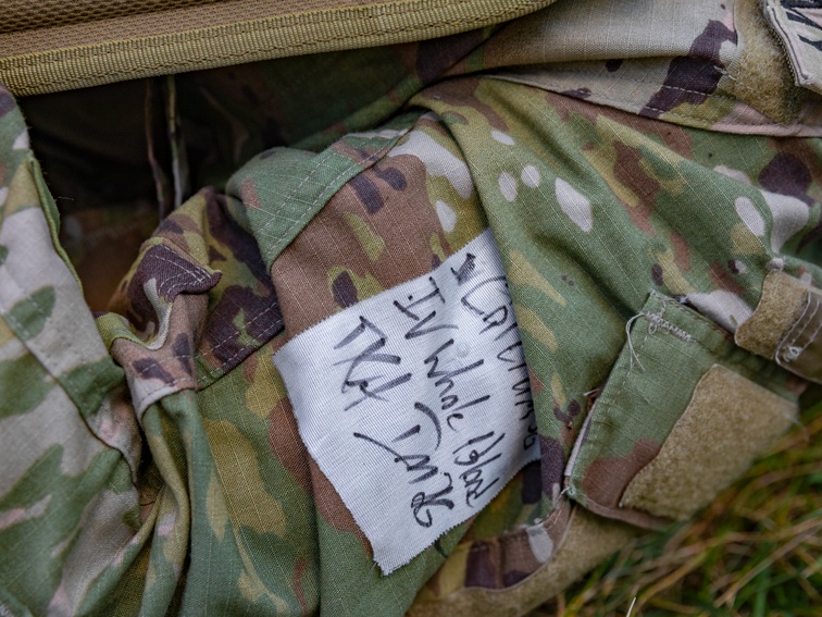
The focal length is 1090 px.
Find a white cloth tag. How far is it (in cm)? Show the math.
Pixel: (418, 400)
Opposite edges: (375, 560), (486, 231)
Size in the image = sqrt((486 - 375)^2 + (560 - 231)^2) = 347 px
Real size ≈ 12.5 cm
Depth = focal length * real size / size in the image = 1090 * 12.5 / 347 = 39.3 cm
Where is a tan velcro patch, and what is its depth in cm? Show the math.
Pixel: (710, 445)
Opposite edges: (636, 508), (769, 391)
Size in the image = sqrt((769 - 636)^2 + (508 - 391)^2) = 177 px
Real size ≈ 7.1 cm
Depth = focal length * real size / size in the image = 1090 * 7.1 / 177 = 43.7 cm
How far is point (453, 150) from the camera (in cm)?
40.0
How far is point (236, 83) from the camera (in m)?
0.429
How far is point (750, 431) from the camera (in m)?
0.444
